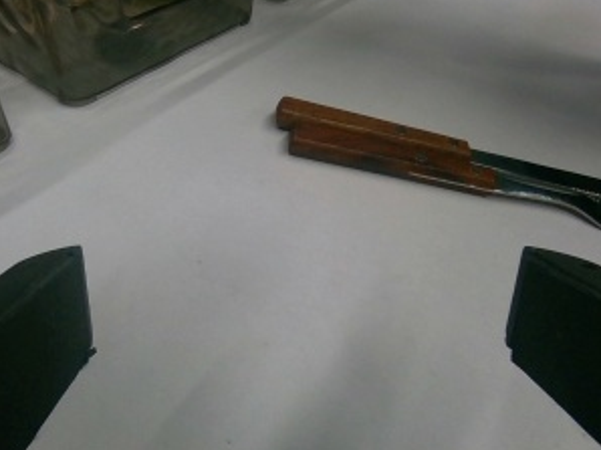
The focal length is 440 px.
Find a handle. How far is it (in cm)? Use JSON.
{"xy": [331, 146], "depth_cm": 20.3}
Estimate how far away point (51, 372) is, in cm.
7.2
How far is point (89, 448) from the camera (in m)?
0.12
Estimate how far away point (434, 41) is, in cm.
31.4
